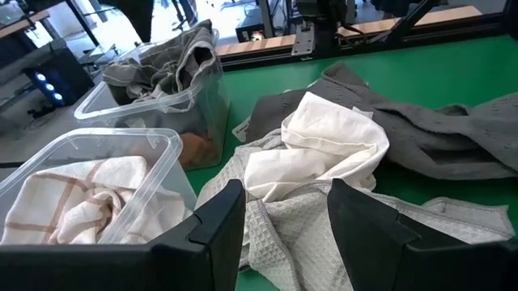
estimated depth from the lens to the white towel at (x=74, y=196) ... 281 mm
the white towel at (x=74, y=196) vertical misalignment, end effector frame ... 91 mm down
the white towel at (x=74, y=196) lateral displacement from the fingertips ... 212 mm to the left
